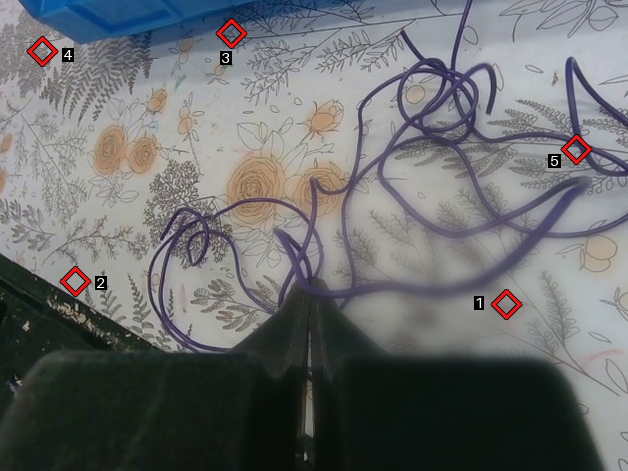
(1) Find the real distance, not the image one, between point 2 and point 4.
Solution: About 24.1 centimeters
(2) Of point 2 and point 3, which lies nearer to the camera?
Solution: Point 3
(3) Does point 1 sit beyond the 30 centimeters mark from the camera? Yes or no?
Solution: No
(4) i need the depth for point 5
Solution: About 14.5 centimeters
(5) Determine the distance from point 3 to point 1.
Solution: About 22.3 centimeters
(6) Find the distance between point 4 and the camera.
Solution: About 36.7 centimeters
